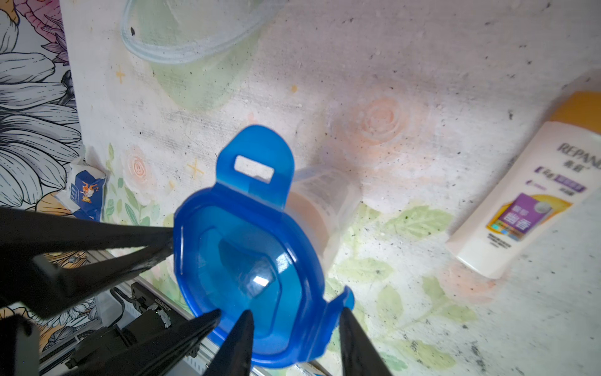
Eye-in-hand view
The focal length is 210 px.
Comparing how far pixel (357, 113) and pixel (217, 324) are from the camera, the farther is pixel (357, 113).
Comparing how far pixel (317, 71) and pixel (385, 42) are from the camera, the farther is pixel (317, 71).
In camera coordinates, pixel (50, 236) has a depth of 89 millimeters.
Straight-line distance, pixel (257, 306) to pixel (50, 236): 93 millimeters.
